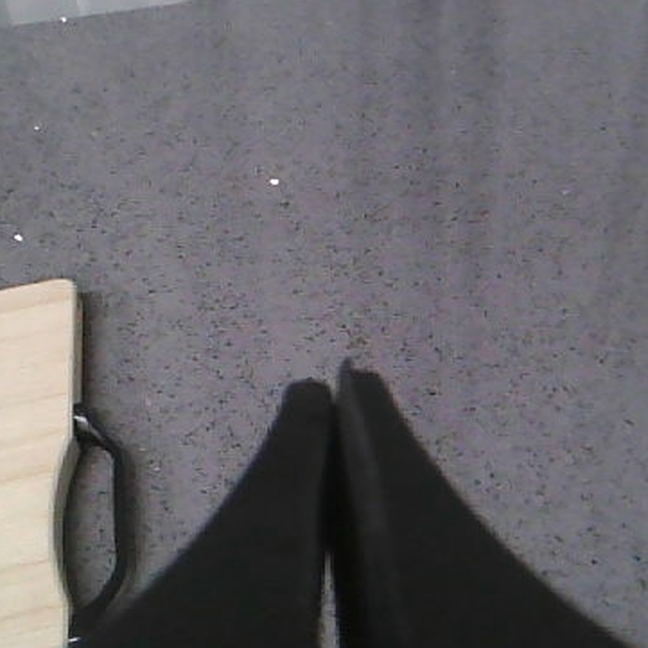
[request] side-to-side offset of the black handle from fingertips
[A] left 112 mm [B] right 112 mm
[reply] [A]
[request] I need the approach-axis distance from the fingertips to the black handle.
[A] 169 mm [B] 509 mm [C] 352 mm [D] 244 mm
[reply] [D]
